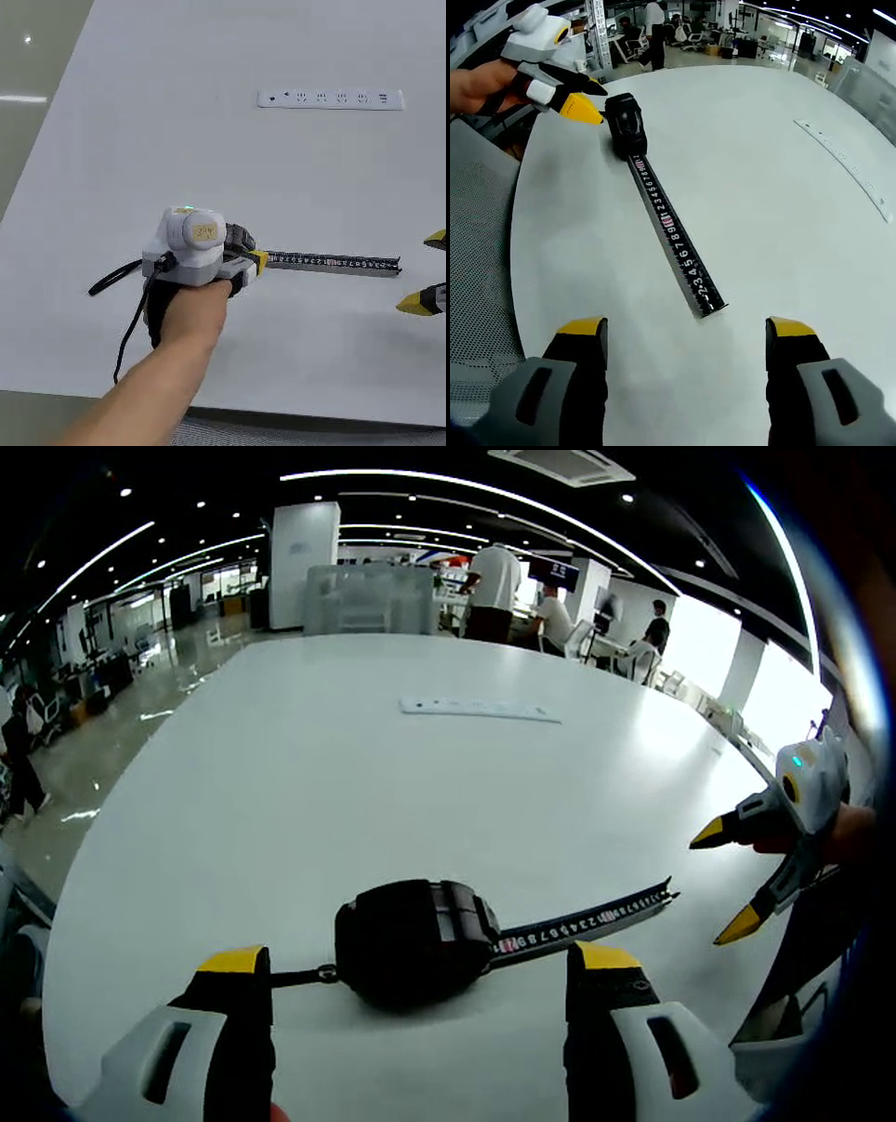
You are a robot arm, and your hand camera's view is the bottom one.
Taking depth into account, what's the distance between the spot at pixel (x=546, y=984) and the tape measure case at pixel (x=413, y=943) (cm)? Roughly is fine.
Around 13 centimetres, point to point.
Taking depth into account, what's the distance between the spot at pixel (x=656, y=658) and the spot at pixel (x=524, y=809) (cm)? Roughly is fine.
Around 415 centimetres, point to point.
Taking depth into account, what's the distance between the spot at pixel (x=591, y=867) and the spot at pixel (x=628, y=813) (cm)? Roughly is fine.
Around 13 centimetres, point to point.
Taking depth into account, what's the distance between the spot at pixel (x=600, y=764) and the spot at pixel (x=647, y=610) (cm)? Roughly is fine.
Around 668 centimetres, point to point.
